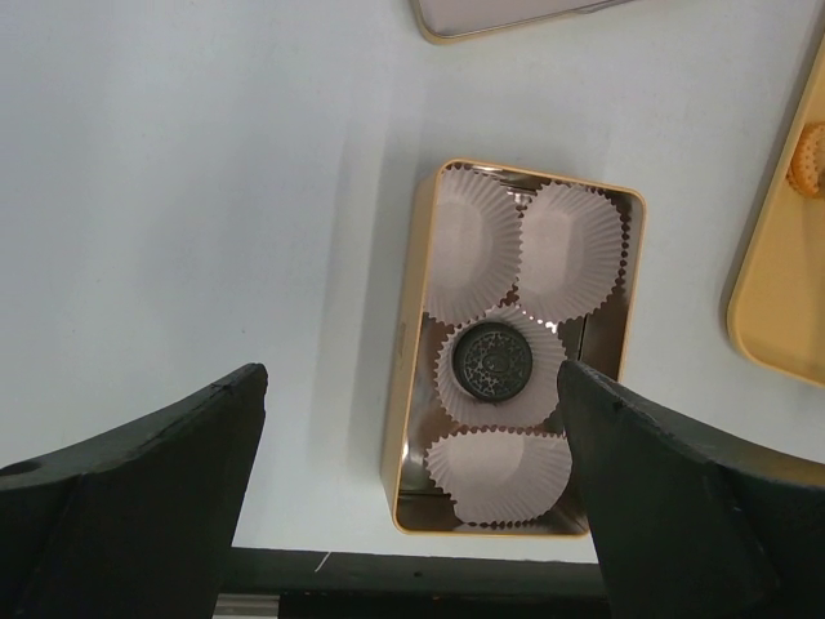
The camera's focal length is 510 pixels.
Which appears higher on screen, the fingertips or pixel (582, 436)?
the fingertips
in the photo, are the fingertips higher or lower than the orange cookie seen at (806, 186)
lower
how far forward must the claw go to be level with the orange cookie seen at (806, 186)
18.6 centimeters
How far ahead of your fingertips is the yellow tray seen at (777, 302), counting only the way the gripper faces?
13.9 centimeters
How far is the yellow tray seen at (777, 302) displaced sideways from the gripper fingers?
24.8 centimeters to the right
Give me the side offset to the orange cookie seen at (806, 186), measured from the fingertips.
25.4 centimeters to the right
